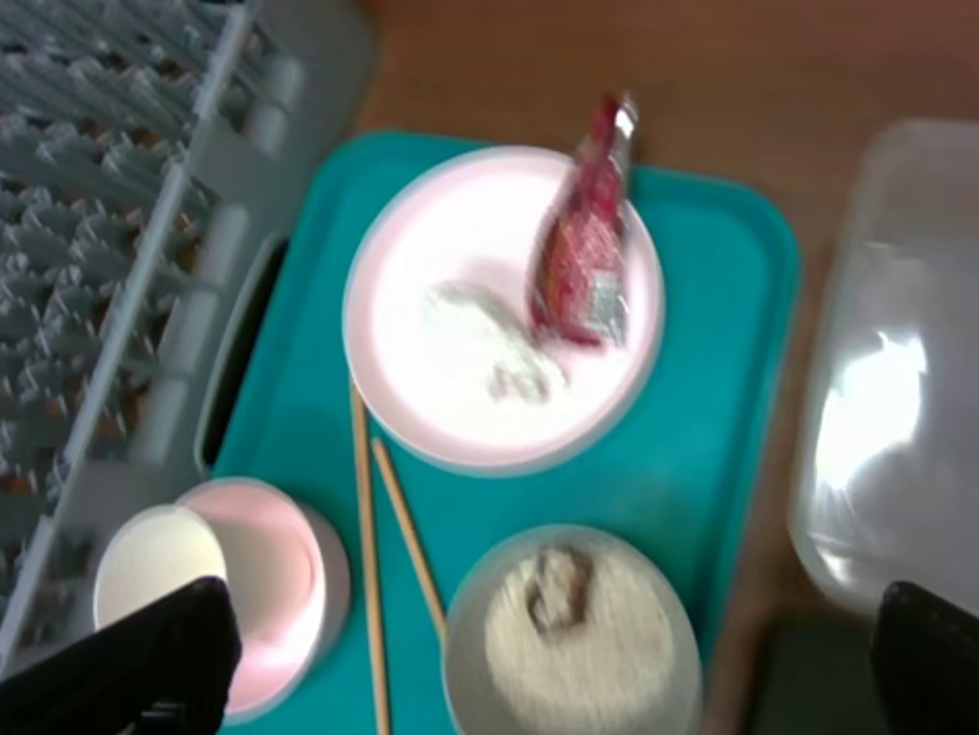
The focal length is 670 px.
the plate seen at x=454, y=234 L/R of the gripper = left
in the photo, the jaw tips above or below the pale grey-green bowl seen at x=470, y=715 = above
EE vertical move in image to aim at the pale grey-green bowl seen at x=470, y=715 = down
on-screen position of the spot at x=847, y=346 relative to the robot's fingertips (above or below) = above
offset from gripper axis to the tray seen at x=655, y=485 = right 54 millimetres, then down 133 millimetres
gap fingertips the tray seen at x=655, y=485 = 269 millimetres
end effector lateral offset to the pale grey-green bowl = left 39 millimetres
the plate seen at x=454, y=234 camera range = 408 millimetres
